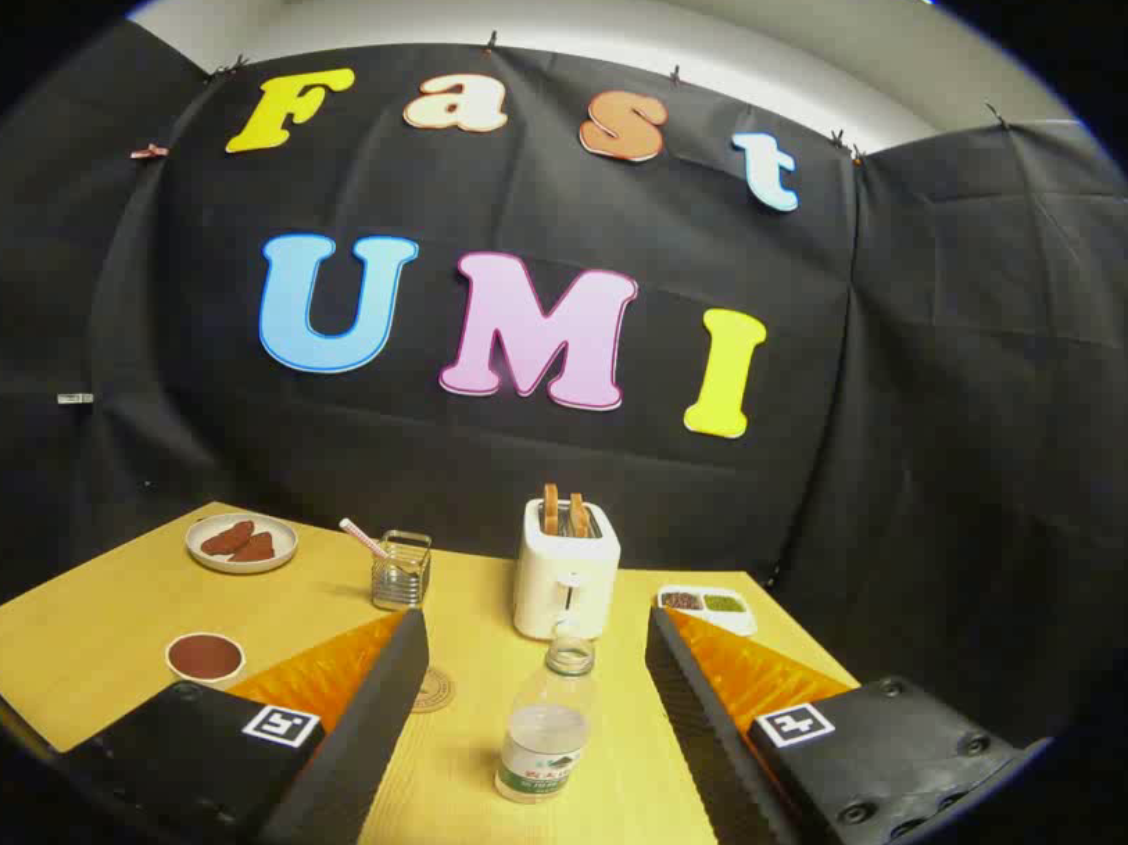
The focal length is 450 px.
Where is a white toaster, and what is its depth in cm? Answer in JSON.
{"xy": [564, 586], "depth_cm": 50.9}
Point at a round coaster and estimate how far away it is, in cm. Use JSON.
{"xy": [440, 687], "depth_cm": 40.4}
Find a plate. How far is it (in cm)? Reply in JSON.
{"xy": [218, 523], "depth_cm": 62.3}
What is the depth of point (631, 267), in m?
0.799
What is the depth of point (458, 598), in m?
0.610
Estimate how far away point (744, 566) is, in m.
0.915
